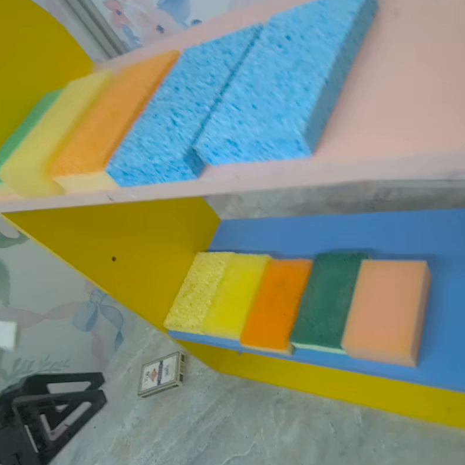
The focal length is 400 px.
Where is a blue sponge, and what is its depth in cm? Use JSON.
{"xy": [156, 157], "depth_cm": 23.3}
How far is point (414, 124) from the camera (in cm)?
17.2
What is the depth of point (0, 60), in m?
0.39
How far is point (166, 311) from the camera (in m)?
0.58
